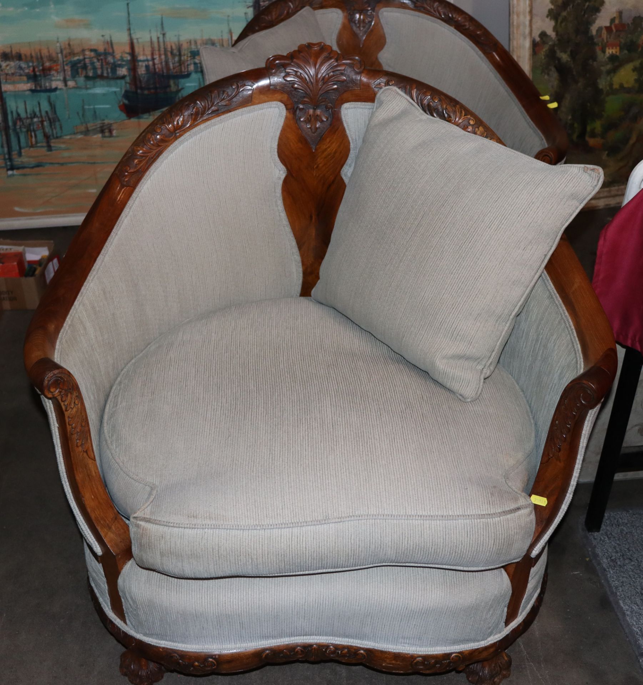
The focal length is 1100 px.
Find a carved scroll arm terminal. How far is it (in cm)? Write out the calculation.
Position in the image: (84, 472)
Edge pixels: (45, 358), (123, 620)
Size in pixels = √((123 − 45)² + (620 − 358)²) = 273 px
Real size ≈ 38.0 cm
Depth = focal length × real size / size in pixels = 1100 × 38.0 / 273 = 153.1 cm
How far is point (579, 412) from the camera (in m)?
1.469
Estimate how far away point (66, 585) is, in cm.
186.4
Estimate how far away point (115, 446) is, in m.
1.577
